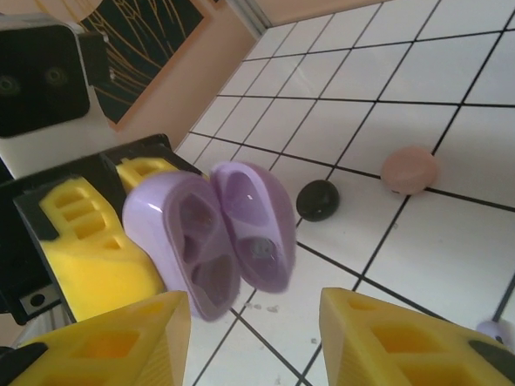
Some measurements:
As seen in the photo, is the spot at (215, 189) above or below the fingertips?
Above.

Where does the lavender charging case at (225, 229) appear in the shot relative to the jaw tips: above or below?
Above.

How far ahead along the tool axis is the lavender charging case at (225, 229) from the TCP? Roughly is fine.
2cm forward.

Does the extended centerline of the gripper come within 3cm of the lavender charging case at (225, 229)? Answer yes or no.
Yes

